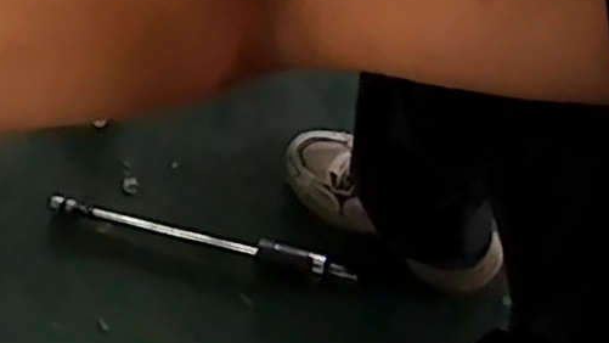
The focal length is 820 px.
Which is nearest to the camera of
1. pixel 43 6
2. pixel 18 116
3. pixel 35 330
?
pixel 43 6

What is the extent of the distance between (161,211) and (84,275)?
0.117m

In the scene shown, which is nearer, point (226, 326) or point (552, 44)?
point (552, 44)

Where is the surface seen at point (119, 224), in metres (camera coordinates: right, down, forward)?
(-0.218, 0.062, 0.968)

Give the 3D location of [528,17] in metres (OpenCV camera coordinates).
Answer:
(0.078, -0.053, 0.288)

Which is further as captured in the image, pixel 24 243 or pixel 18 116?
pixel 24 243

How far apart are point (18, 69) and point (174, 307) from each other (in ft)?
2.279

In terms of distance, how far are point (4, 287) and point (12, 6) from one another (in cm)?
74.4

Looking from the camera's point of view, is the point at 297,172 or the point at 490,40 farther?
the point at 297,172

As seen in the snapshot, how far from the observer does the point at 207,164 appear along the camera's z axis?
0.991 m

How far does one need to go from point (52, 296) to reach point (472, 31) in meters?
0.767

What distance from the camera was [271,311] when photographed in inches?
37.41

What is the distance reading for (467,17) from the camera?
29.8cm

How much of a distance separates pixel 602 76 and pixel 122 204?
2.509 ft

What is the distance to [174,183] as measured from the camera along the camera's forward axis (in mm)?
995

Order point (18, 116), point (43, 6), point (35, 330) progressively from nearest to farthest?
point (43, 6) → point (18, 116) → point (35, 330)

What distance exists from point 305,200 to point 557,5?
715mm

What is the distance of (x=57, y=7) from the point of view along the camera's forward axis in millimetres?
282

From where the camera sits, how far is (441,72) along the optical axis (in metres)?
0.324

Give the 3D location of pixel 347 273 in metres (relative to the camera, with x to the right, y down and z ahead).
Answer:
(0.049, 0.117, 0.948)

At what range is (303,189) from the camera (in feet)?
3.212

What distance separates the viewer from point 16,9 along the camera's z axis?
0.909 feet

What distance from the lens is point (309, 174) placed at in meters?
0.969
